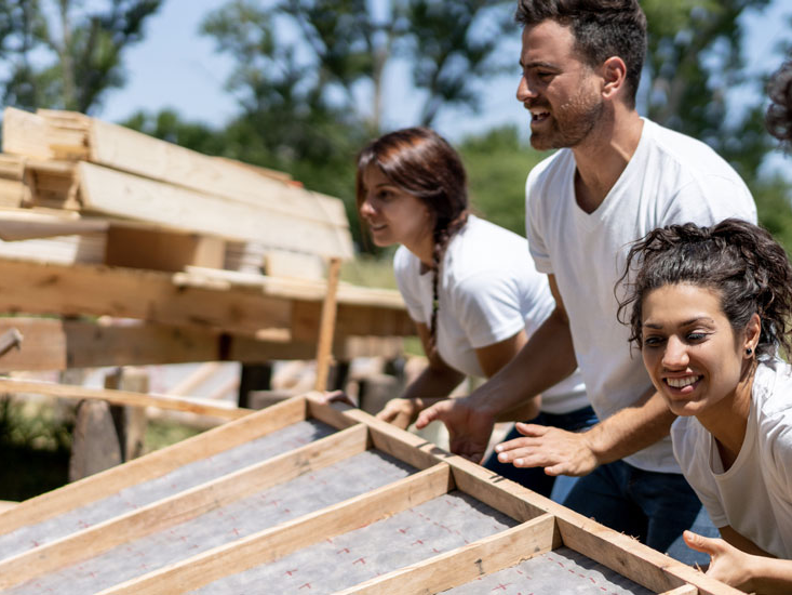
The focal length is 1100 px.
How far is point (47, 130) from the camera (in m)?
4.867
